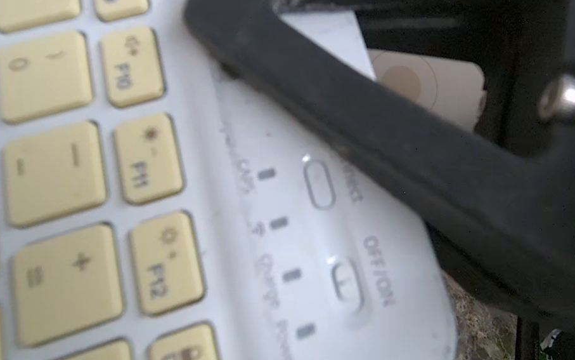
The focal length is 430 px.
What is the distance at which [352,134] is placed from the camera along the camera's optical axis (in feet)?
0.209

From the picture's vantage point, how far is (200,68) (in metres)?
0.080

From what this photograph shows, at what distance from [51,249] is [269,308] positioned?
0.111 feet

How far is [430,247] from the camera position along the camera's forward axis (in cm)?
6.8

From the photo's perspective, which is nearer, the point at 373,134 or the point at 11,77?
the point at 373,134

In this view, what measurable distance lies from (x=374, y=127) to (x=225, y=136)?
0.027 metres

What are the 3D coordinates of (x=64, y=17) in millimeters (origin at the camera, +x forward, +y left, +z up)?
(86, 39, 28)

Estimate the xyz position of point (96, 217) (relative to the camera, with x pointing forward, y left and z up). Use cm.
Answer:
(7.6, 2.9, -0.5)

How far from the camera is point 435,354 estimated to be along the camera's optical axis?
0.066m

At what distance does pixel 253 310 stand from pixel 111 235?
2.5cm

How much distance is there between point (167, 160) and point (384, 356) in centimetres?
4.6

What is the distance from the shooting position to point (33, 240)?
75 millimetres

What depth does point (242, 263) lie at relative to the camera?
0.072 metres

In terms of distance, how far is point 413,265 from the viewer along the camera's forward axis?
0.068m

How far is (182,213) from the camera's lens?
0.075m

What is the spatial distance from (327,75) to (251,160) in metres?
0.019

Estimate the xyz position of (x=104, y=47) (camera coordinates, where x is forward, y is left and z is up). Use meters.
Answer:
(0.083, 0.032, 0.023)

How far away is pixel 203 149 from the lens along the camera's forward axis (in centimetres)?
7.7

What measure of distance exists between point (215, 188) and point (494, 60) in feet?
0.215
